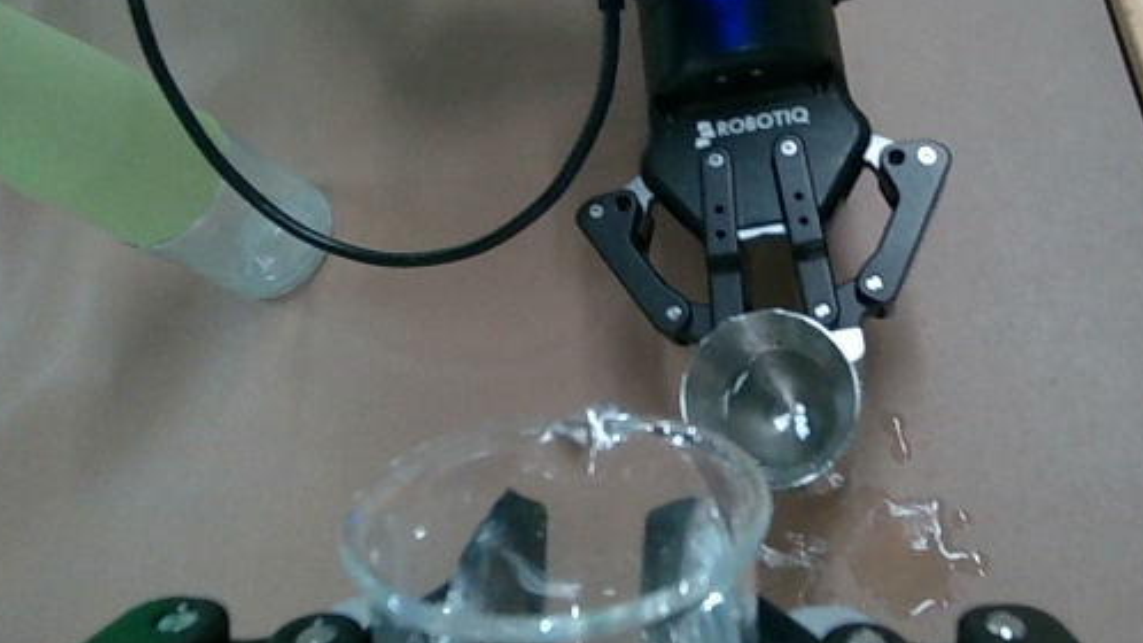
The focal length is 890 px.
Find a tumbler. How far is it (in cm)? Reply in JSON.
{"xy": [561, 586], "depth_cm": 13.8}
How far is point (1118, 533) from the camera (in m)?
0.33
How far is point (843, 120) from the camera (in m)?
0.28
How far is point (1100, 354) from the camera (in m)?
0.36
